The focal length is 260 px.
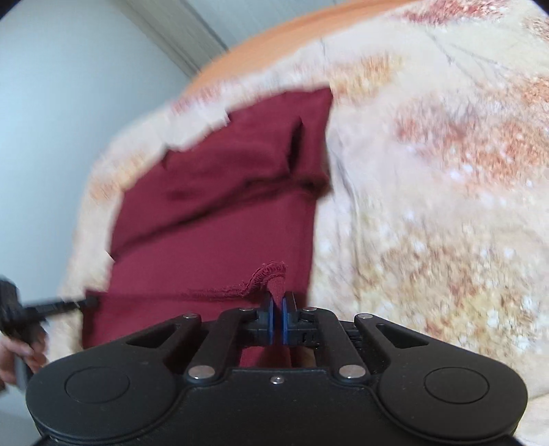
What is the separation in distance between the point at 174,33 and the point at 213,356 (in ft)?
8.915

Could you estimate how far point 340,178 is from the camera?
0.757 ft

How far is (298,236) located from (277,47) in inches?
34.88

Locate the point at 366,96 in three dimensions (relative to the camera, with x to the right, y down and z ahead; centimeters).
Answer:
(11.0, -17.4, 27.1)

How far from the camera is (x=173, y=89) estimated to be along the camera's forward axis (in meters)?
2.019

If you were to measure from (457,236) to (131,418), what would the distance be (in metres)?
0.198

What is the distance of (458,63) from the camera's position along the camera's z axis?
20.2 centimetres

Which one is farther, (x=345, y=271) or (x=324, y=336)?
(x=345, y=271)

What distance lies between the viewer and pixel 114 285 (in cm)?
37.3

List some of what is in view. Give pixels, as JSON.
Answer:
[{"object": "pale wall", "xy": [51, 86]}]

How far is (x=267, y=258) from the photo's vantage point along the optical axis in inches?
9.03

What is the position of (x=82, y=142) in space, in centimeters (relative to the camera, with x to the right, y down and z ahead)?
(-132.6, -63.3, 126.9)

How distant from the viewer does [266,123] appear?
29.7cm

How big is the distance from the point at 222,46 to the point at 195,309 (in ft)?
8.461

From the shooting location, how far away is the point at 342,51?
1.123 ft

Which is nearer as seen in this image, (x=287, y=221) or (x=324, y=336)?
(x=324, y=336)

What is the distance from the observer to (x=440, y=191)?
0.171 m

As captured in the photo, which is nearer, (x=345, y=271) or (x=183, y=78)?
(x=345, y=271)
